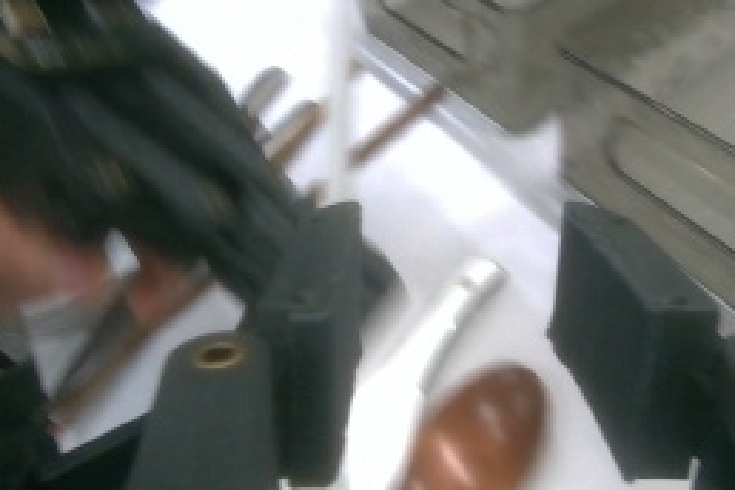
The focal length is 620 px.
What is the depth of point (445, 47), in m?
0.327
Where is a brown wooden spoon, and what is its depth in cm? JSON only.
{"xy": [477, 440], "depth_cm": 21.1}
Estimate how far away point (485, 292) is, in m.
0.265
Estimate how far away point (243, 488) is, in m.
0.049
